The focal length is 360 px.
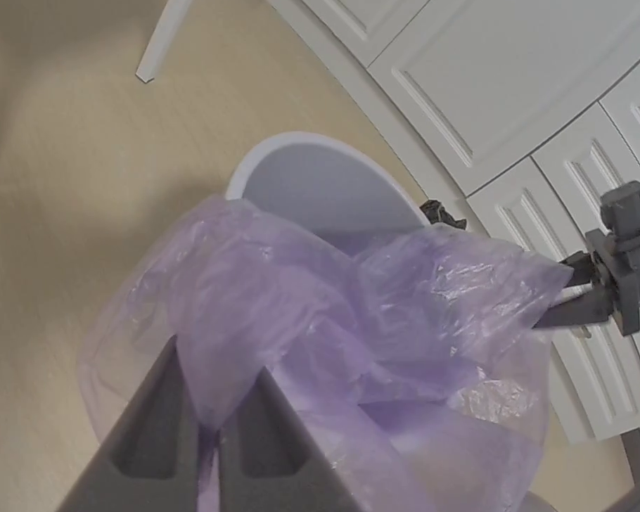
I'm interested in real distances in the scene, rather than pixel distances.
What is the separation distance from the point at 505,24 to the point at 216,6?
0.676 meters

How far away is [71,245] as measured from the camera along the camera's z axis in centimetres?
33.7

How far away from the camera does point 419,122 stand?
865 mm

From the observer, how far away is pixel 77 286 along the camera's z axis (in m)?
0.330

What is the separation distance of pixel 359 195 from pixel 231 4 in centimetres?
77.3

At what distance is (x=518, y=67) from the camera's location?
701 mm

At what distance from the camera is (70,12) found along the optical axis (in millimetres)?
427

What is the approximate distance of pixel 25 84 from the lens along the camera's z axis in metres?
0.340

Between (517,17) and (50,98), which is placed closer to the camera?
(50,98)

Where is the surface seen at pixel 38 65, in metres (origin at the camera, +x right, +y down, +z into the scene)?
(-0.392, -0.256, 0.360)

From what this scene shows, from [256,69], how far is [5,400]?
2.386 feet

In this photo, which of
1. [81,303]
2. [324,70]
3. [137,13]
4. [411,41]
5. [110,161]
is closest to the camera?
[81,303]

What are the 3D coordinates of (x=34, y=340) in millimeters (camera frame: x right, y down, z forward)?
(-258, 100, 284)

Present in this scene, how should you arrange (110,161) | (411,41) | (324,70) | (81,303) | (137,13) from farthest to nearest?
(324,70), (411,41), (137,13), (110,161), (81,303)

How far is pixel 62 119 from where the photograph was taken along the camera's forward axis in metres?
0.369

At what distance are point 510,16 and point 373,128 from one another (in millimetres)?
424

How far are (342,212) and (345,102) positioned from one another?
64.5 centimetres

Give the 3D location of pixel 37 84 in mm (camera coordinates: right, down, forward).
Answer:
(-376, -218, 352)

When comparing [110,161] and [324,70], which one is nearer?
[110,161]

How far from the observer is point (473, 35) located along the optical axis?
2.336ft

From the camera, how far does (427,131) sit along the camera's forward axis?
2.838 ft

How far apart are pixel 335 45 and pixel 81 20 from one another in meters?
0.663

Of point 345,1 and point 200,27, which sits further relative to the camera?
point 345,1
